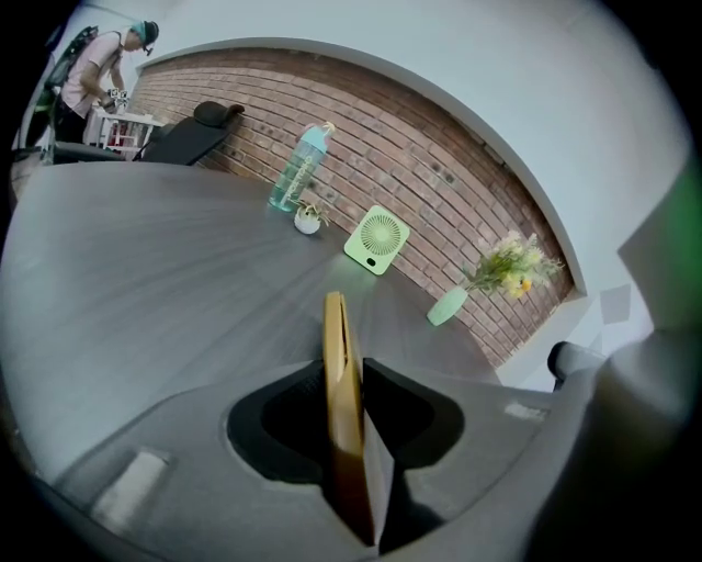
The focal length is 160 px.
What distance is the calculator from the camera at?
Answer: I'd need a view that shows the calculator, and this one doesn't.
